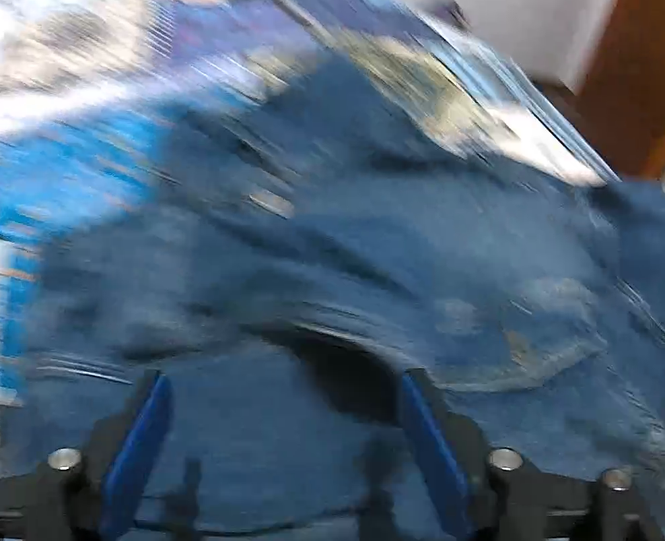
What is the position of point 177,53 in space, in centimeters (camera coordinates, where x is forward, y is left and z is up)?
(44.8, 19.0, 27.8)

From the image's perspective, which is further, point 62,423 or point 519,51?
point 519,51

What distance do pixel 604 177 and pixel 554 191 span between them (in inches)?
4.41

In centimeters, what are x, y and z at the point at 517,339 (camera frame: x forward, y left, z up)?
(22.6, -11.1, -4.0)

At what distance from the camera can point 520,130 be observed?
0.39 m

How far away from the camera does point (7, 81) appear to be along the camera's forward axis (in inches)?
14.00

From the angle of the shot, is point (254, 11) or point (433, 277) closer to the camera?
point (433, 277)

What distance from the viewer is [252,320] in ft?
0.77

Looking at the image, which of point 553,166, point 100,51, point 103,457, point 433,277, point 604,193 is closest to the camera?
point 103,457

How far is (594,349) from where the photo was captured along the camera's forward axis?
0.737 feet

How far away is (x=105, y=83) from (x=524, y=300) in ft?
1.51

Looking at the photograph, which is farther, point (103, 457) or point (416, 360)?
point (416, 360)

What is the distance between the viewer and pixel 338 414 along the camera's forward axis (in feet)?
0.65

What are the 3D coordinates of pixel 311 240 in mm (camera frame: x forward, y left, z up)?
(276, 14, 20)

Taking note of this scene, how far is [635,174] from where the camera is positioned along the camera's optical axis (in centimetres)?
157.8

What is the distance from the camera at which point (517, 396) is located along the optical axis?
20.6 centimetres

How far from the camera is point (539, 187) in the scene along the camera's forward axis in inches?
12.94

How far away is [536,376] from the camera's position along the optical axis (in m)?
0.21

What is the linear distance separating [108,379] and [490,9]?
6.622 ft

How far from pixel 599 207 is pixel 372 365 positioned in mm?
260

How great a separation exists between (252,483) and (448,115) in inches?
13.99

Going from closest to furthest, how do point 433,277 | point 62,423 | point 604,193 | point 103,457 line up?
point 103,457 → point 62,423 → point 433,277 → point 604,193

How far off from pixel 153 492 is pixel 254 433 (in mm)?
67
